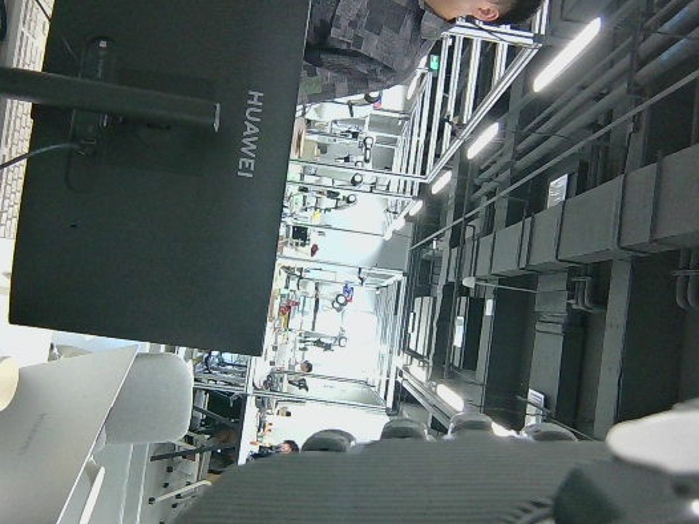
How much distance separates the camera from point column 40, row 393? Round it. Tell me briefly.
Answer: Seen from the camera, point column 40, row 393 lies at a depth of 88 cm.
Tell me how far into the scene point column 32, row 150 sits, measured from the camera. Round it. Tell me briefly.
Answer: From the viewpoint of this photo, point column 32, row 150 is 74 cm away.
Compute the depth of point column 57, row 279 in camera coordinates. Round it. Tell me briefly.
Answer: The depth of point column 57, row 279 is 75 cm.
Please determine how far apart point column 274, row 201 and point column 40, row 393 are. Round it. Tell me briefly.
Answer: As the crow flies, point column 274, row 201 to point column 40, row 393 is 46 cm.
